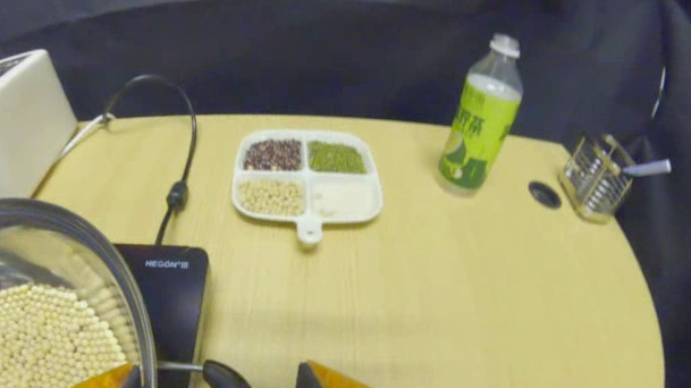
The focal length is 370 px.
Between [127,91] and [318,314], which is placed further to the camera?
[127,91]

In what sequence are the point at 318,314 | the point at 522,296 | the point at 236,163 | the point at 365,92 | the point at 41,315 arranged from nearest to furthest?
the point at 41,315
the point at 318,314
the point at 522,296
the point at 236,163
the point at 365,92

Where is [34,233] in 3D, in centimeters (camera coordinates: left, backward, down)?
(19.3, -16.7, 2.4)

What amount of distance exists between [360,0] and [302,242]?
0.433 meters

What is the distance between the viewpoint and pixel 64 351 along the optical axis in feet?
0.493

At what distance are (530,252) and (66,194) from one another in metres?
0.556

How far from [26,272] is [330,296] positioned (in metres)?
0.247

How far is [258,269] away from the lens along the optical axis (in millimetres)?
313

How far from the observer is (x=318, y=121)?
0.533 metres

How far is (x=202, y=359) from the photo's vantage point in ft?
0.768

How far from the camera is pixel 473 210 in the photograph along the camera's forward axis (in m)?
0.427

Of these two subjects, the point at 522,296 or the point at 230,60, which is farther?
the point at 230,60

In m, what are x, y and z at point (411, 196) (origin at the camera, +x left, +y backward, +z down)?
(-0.078, -0.426, 0.003)

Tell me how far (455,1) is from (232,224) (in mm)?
536

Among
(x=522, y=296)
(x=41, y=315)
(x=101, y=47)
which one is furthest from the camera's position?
(x=101, y=47)

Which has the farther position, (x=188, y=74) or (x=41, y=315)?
(x=188, y=74)

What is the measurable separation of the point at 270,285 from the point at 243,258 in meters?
0.042

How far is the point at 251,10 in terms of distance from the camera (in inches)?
19.12

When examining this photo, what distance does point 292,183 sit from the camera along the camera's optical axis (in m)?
0.390

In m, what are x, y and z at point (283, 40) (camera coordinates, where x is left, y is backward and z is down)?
(0.079, -0.531, -0.278)

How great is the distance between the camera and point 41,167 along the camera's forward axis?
34.0 cm

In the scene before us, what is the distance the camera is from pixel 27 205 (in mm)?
164

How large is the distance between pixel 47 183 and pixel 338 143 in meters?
0.386
